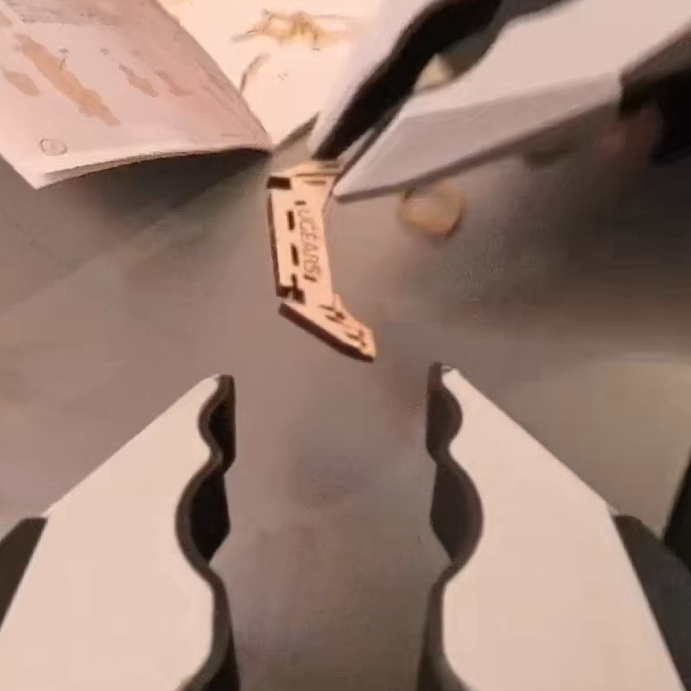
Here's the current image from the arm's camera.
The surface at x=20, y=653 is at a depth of 68 mm.
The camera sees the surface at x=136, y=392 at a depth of 185 mm.
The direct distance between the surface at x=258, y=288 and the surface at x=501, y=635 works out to 150 mm.
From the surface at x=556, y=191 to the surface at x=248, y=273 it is 108 mm.
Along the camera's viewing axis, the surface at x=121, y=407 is 182 mm out.
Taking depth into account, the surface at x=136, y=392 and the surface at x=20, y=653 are 121 mm apart.
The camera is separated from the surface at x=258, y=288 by 206 mm.
